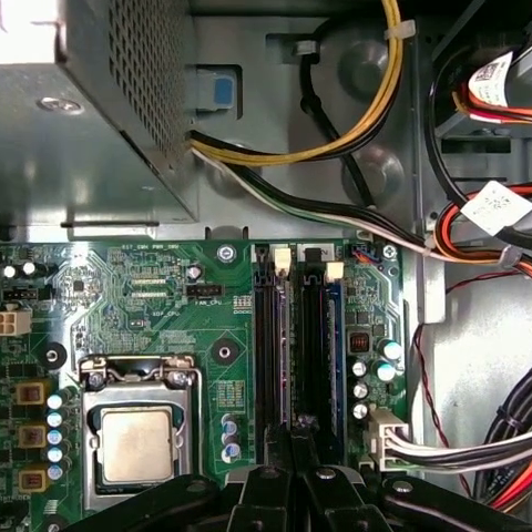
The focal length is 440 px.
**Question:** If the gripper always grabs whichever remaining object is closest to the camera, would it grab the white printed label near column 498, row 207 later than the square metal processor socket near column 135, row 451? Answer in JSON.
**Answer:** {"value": "no"}

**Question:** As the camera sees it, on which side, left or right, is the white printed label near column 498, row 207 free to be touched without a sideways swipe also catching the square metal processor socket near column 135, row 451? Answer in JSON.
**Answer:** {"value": "right"}

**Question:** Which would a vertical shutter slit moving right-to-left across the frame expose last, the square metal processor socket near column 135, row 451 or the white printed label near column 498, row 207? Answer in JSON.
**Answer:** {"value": "the square metal processor socket"}

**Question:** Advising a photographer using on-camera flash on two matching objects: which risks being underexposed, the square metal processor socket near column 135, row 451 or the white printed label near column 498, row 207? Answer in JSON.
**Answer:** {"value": "the square metal processor socket"}

